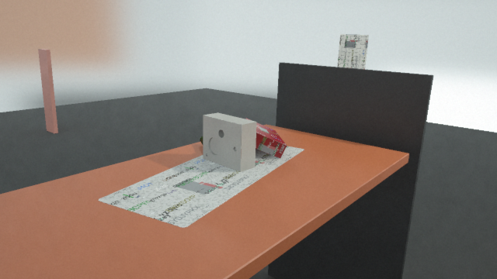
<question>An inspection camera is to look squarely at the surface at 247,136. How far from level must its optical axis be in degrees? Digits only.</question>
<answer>0</answer>
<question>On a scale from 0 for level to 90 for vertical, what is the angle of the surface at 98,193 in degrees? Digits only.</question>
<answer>0</answer>
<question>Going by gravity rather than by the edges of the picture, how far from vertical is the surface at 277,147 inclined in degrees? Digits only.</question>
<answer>0</answer>
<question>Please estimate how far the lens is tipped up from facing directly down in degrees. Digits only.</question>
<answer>75</answer>
